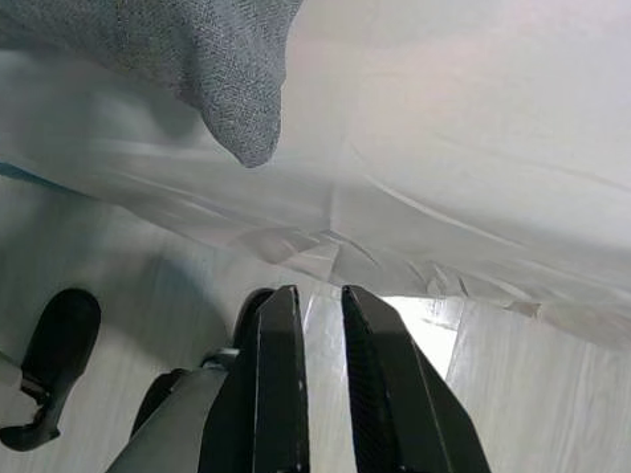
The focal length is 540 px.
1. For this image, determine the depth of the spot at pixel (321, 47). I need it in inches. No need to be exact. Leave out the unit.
9
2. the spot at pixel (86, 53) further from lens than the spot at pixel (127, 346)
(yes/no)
no
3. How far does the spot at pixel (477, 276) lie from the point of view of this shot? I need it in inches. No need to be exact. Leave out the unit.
11
